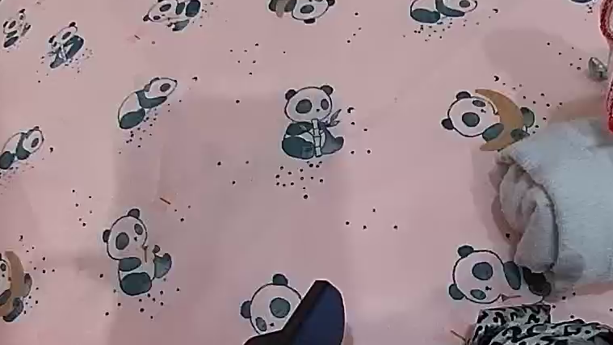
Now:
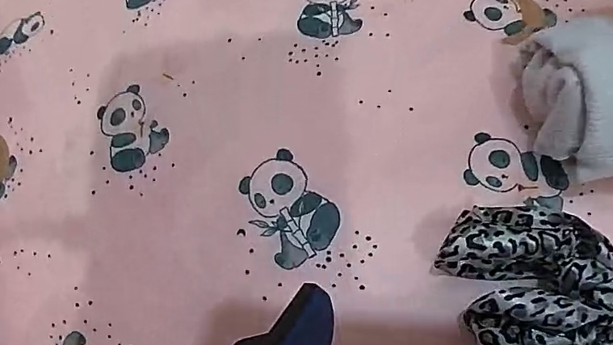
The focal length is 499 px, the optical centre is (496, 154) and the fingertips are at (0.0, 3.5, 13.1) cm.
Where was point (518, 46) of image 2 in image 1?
[495, 154]
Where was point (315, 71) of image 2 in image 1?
[302, 194]
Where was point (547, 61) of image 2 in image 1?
[521, 178]
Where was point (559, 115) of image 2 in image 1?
[533, 234]
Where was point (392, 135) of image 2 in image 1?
[379, 254]
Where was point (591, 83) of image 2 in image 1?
[561, 203]
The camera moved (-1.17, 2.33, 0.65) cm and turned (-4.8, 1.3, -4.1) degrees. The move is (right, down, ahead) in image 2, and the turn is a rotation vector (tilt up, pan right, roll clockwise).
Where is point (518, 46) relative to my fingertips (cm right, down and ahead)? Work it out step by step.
Same point in image 1: (495, 154)
Lens distortion: small
Without the rotation = (495, 154) rotated by (4.8, -1.3, 4.1) degrees = (485, 112)
Shift in y = 112 - 46 = 66 px
Pixels from centre = 112 - 154 = -42 px
Depth = (focal length · move down - pixels from centre · move ahead) / shift = (499 · 2.33 - (-42) · 0.65) / 66 = (1162.67 - (-27.3)) / 66 = 1189.97 / 66 = 18.0 cm
Right of the camera = (x - centre x) · depth / focal length = (518 - 496) · 18.0 / 499 = 0.8 cm
Down from the camera = (y - centre y) · depth / focal length = (46 - 154) · 18.0 / 499 = -3.9 cm
From the fingertips = (right, down, depth) - fingertips = (0.8, -3.9, 18.0) - (0.0, 3.5, 13.1) = (0.8, -7.4, 4.9) cm
Between the fingers? no
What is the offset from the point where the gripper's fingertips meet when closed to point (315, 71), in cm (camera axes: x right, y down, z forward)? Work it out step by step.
Same point in image 1: (302, 194)
Lens distortion: too large to triangulate
Estimated depth ≈ 16.3 cm
Right of the camera ≈ -6.3 cm
Down from the camera ≈ -2.9 cm
From the fingertips = (right, down, depth) - fingertips = (-6.3, -2.9, 16.3) - (0.0, 3.5, 13.1) = (-6.3, -6.4, 3.2) cm
Between the fingers? no
